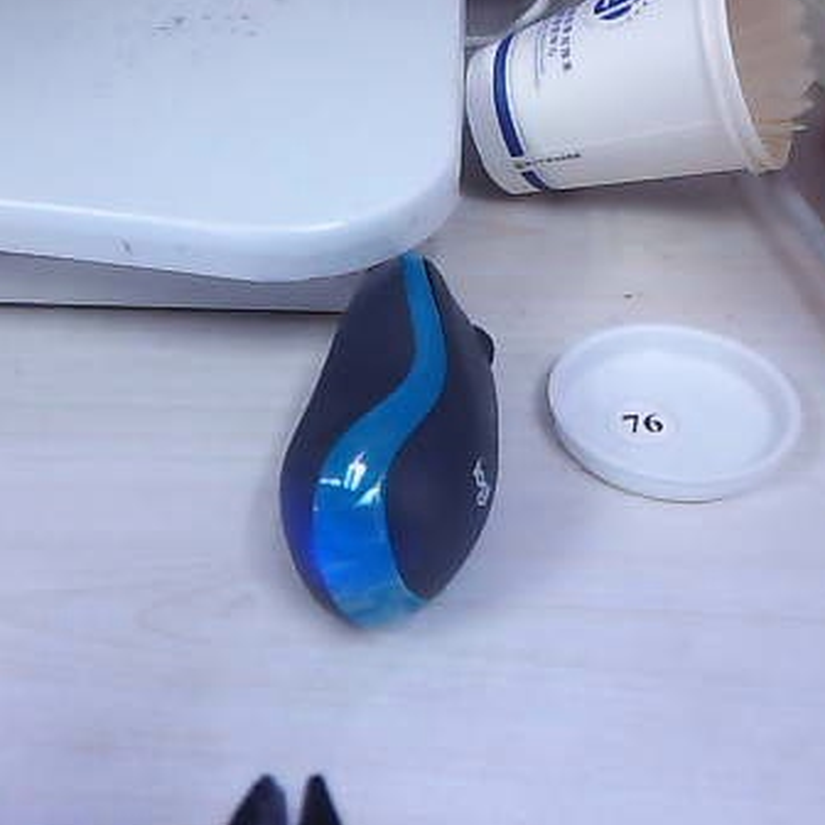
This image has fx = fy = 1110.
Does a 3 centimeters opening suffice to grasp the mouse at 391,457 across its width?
no
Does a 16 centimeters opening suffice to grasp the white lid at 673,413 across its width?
yes
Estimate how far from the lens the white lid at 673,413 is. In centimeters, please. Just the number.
31.7
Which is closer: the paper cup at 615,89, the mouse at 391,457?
mouse
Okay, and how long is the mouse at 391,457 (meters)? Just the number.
0.080
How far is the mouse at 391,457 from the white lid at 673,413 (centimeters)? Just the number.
11.1
